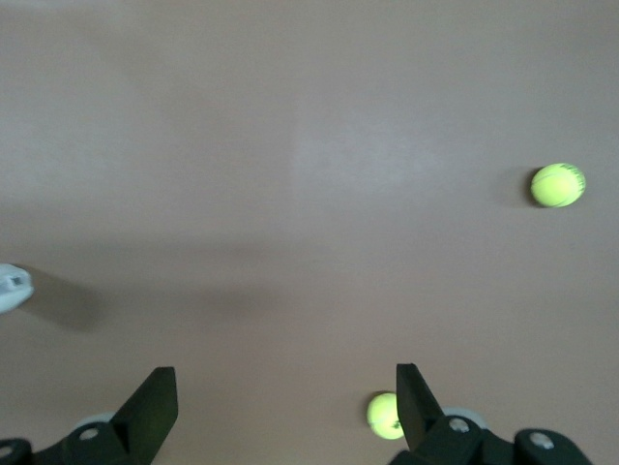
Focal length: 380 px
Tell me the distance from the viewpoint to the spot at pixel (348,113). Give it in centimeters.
59.0 cm
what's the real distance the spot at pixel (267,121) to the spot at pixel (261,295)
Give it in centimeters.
28.3 cm
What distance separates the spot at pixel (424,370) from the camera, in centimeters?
64.3 cm
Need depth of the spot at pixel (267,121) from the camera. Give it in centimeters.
59.0 cm
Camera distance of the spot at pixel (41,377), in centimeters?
63.8 cm
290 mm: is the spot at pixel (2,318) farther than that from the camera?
Yep
